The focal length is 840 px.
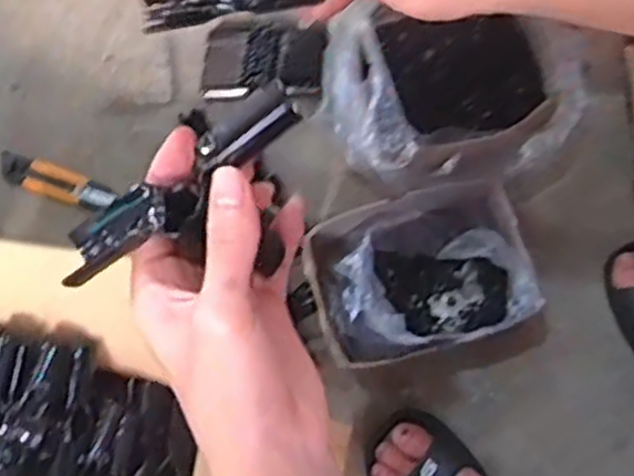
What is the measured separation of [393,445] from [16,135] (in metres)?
0.530

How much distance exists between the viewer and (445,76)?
0.896 meters

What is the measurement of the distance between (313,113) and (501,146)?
7.98 inches

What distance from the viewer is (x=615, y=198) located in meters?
0.896

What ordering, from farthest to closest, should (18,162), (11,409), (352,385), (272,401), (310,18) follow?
(18,162)
(352,385)
(11,409)
(310,18)
(272,401)

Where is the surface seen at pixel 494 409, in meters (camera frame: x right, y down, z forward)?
(0.180, 0.174, 0.840)

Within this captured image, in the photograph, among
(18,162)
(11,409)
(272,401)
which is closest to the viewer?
(272,401)

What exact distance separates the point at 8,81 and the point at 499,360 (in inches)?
25.22

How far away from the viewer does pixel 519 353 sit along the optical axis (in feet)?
2.798

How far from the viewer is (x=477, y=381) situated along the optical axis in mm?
845

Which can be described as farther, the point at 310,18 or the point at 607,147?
the point at 607,147

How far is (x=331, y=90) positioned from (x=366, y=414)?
334 mm

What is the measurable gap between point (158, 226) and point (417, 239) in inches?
20.46

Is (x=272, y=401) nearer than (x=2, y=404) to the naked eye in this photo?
Yes

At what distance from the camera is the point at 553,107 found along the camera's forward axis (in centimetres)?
84.2

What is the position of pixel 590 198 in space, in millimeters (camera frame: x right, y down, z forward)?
(301, -43, 906)

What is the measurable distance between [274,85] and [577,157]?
344 millimetres

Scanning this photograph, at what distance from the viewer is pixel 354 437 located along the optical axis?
0.826 meters

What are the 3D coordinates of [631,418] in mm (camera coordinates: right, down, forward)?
(327, 188, 855)

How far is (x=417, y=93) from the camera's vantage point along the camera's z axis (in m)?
0.903

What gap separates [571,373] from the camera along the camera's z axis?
857 mm

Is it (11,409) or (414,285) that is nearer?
(11,409)

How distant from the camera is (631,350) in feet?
2.815
